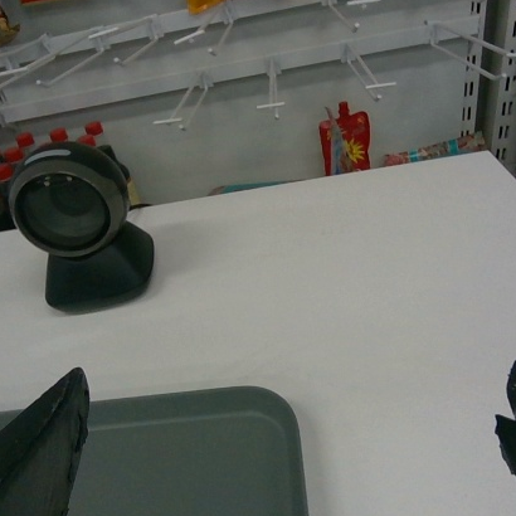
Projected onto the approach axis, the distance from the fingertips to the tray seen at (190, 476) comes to 12 centimetres.
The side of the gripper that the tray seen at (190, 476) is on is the left.
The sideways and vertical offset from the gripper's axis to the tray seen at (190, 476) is 4 centimetres left and 19 centimetres down.
